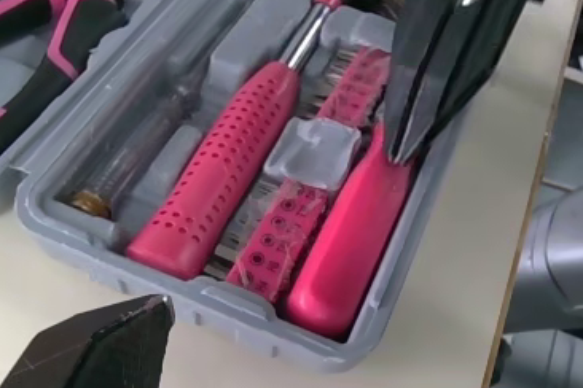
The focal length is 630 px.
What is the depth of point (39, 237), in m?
0.19
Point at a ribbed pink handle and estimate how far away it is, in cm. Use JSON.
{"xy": [177, 244], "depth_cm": 19.2}
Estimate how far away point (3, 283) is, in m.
0.19
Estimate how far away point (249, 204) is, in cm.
21.8
